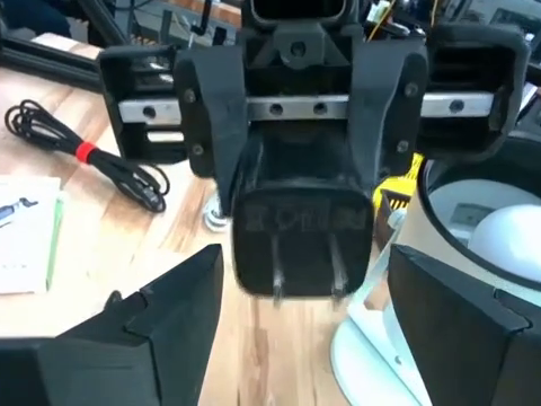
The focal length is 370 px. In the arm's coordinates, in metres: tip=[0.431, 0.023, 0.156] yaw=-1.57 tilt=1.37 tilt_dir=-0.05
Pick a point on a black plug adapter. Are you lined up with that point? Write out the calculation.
Black plug adapter: at (298, 230)
Spot straight below the gripper: (314, 262)
Offset right in the image: about -0.011 m
Offset up in the image: about -0.010 m, ignoring height (the point only appears above the landing spot because of the viewpoint)
Image right, in the arm's axes = (cos(yaw), sin(yaw)) = (cos(-1.57), sin(-1.57)) = (0.001, -1.000)
Image up, in the arm's axes = (-sin(yaw), cos(yaw)) = (1.000, 0.001)
Move = offset right * image right + offset up * image up = -0.011 * (0.001, -1.000) + (-0.010) * (1.000, 0.001) = (-0.010, 0.011) m
Target = tip + move = (0.431, 0.023) + (-0.010, 0.011) = (0.421, 0.034) m
Distance to move = sqrt((-0.010)^2 + 0.011^2) = 0.015 m
Lined up (within 0.02 m)? 0.015 < 0.02, so yes
